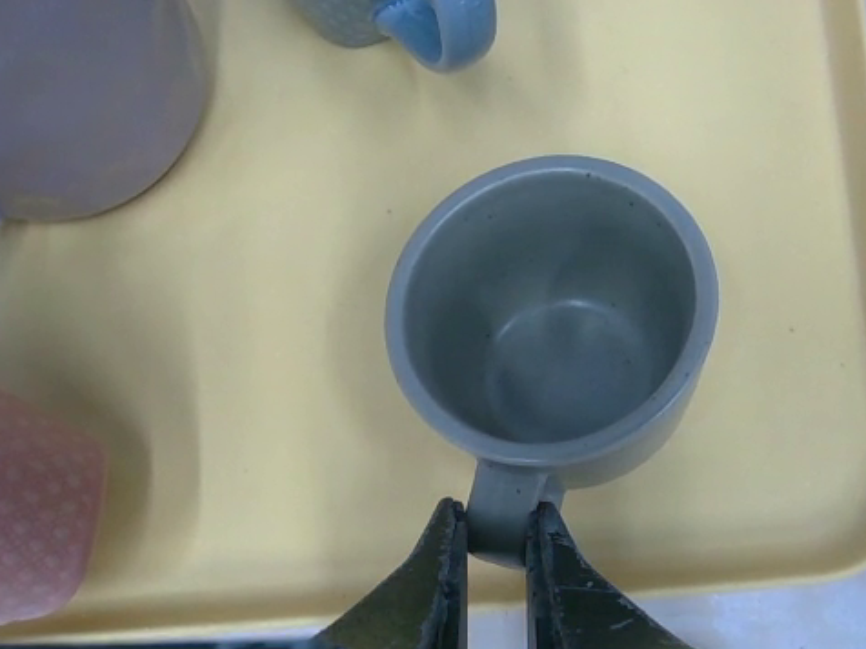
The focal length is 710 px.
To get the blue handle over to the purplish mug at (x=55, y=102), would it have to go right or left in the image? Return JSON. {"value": "left"}
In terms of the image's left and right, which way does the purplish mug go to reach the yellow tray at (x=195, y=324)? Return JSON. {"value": "right"}
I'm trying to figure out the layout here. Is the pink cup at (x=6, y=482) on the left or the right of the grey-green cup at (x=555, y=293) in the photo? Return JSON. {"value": "left"}
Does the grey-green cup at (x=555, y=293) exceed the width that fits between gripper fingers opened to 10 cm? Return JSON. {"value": false}
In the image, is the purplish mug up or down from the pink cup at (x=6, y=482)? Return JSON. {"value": "up"}
